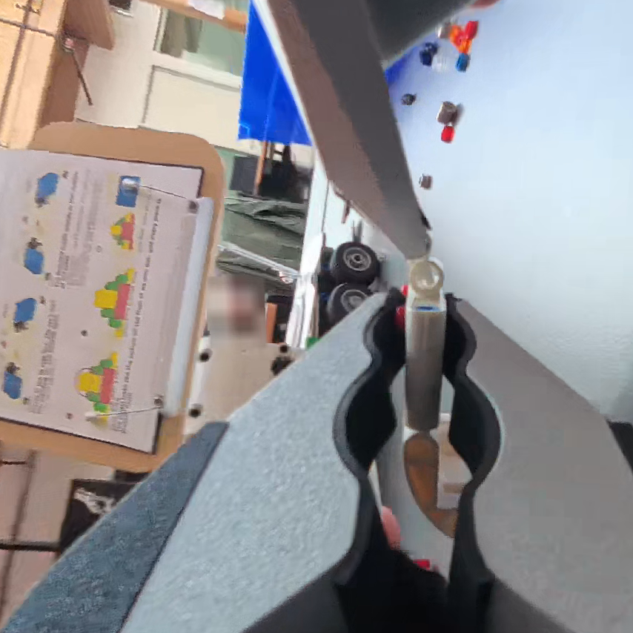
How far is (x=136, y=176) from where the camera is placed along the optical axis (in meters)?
0.662

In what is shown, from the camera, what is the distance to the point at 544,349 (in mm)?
163

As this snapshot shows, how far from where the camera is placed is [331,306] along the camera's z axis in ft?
1.194

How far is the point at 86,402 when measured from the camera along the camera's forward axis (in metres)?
0.655

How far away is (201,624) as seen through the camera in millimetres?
67

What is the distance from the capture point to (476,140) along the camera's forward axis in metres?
0.248

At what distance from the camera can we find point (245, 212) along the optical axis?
420.4 cm

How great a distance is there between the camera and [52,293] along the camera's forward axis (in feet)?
2.248

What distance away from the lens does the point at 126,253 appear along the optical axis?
656 mm
